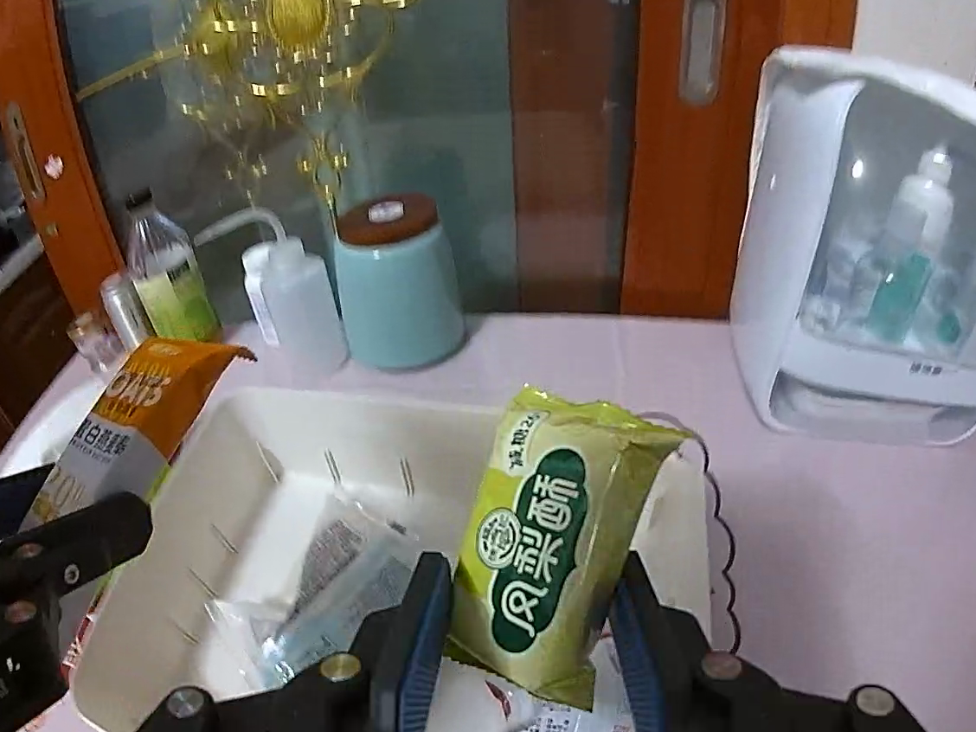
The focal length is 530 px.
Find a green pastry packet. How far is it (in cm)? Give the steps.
Pixel: (556, 550)
Opposite edges: (504, 676), (604, 401)
Size in pixels = √((604 - 504)² + (676 - 401)²) = 293 px
Real size ≈ 6.3 cm
Distance from the camera = focal length × real size / size in pixels = 530 × 6.3 / 293 = 11.4 cm
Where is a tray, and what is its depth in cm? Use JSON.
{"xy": [232, 438], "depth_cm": 33.2}
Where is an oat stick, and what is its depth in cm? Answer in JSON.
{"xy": [132, 420], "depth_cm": 12.6}
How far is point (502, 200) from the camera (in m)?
0.49
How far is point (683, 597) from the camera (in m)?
0.25
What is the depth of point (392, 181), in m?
0.47
